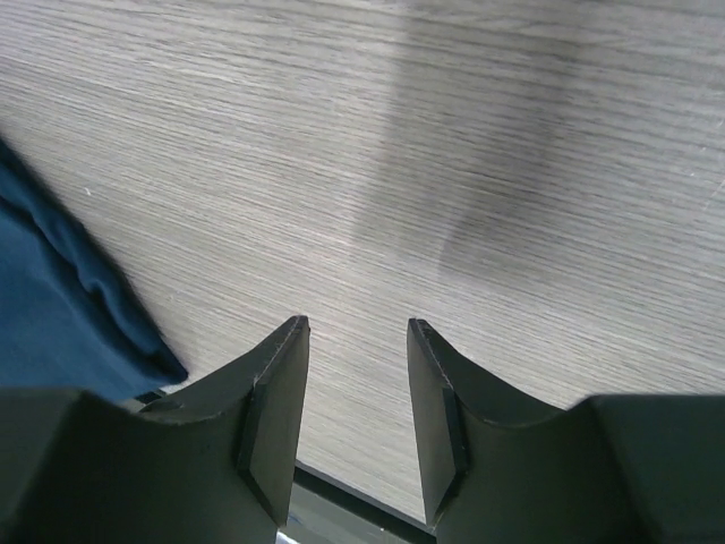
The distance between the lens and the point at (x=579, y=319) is 15.1 cm.
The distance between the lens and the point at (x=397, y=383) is 21.3 cm.
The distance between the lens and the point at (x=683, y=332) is 13.8 cm.
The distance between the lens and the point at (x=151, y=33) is 15.7 cm.
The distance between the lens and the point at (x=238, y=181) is 18.1 cm.
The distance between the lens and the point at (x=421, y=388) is 11.2 cm.
